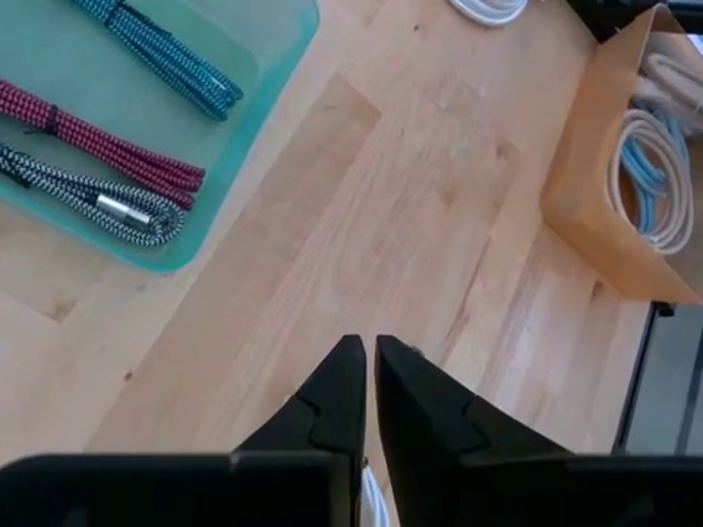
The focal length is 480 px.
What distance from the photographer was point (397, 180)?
1.236 feet

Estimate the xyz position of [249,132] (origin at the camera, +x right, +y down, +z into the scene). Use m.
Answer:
(-0.068, -0.087, 0.313)

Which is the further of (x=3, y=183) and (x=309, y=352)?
(x=309, y=352)

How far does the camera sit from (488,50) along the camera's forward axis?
0.453m

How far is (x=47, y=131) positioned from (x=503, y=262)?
35.5 centimetres

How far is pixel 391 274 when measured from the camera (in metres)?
0.363

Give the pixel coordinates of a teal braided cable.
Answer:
[170,63]

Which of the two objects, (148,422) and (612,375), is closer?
(148,422)

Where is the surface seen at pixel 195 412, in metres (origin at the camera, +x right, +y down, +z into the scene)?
(-0.093, 0.088, 0.275)

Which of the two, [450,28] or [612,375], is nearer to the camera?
[450,28]

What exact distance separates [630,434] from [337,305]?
0.362 m

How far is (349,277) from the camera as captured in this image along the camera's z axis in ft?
1.124

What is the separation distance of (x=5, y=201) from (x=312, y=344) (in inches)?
7.77

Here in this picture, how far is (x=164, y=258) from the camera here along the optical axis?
27.6 cm

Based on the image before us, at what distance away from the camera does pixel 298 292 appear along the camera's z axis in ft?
1.050

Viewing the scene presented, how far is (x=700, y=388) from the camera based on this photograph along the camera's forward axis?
2148 millimetres

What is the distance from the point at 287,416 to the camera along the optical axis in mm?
67

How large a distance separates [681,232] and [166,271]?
50.0 cm
